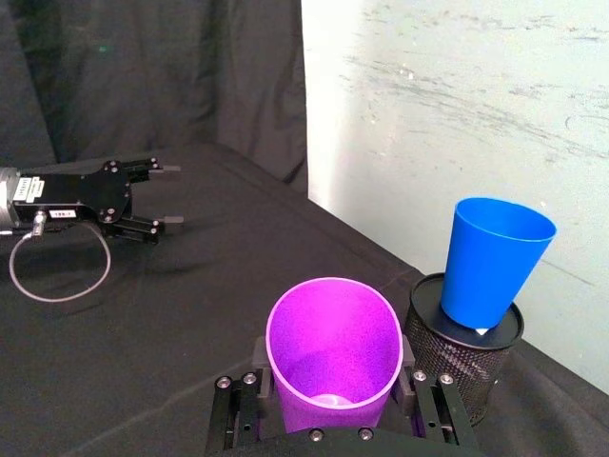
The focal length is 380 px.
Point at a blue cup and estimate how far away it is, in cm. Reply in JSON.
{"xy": [500, 238], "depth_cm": 22.9}
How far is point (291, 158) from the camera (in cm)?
96.0
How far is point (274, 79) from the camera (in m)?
0.873
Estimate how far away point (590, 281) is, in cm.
57.3
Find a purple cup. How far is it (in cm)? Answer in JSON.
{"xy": [335, 349], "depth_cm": 17.7}
